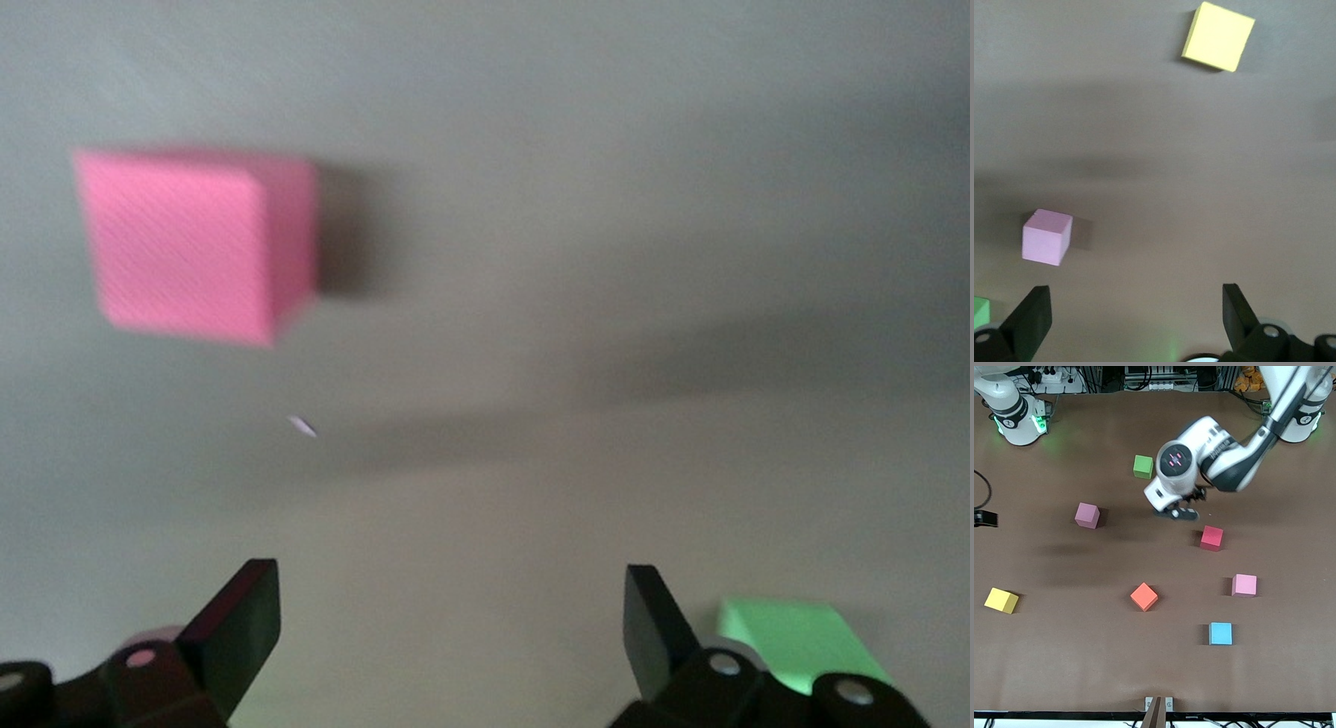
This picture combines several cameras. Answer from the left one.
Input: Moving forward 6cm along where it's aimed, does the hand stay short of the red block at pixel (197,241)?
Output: No.
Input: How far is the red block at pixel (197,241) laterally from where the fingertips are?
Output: Approximately 8.9cm left.
